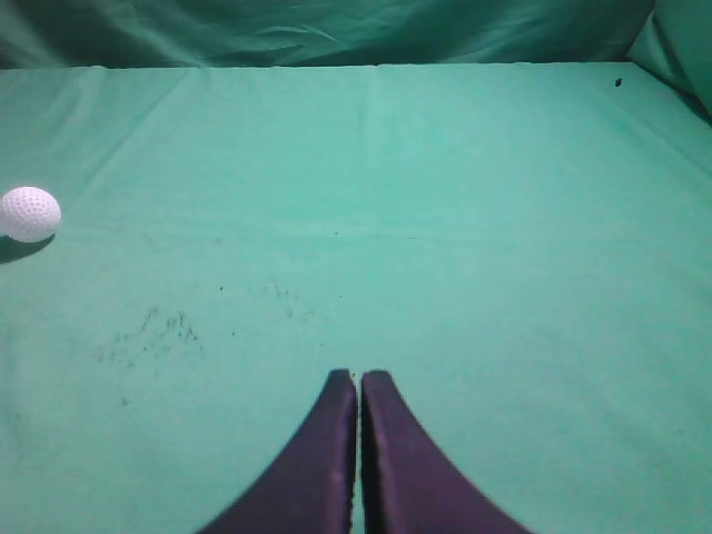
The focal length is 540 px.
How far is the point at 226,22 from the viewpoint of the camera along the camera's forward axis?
2.216 ft

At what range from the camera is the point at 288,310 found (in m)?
0.330

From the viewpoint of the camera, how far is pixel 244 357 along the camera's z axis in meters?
0.301

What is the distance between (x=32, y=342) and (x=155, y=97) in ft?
1.205

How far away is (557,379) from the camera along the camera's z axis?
11.08 inches

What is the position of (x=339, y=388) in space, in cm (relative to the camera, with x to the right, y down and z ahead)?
(-0.3, 2.7, 10.3)

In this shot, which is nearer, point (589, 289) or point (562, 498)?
point (562, 498)

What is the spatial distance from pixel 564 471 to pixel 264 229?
0.822 ft

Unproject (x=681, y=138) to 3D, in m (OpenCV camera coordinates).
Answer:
(0.286, -0.097, 0.487)

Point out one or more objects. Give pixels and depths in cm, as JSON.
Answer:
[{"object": "cloth", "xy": [157, 335], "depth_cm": 31.9}]

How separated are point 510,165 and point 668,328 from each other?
19.6 cm

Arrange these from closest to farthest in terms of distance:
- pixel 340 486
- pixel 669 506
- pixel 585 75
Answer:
pixel 340 486 < pixel 669 506 < pixel 585 75

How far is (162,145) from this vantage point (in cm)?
51.7

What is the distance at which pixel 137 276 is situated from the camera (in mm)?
363

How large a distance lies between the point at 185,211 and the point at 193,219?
0.014 meters

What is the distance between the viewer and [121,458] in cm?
25.6

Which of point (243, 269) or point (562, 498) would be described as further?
point (243, 269)

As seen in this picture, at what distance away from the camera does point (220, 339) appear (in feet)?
1.027
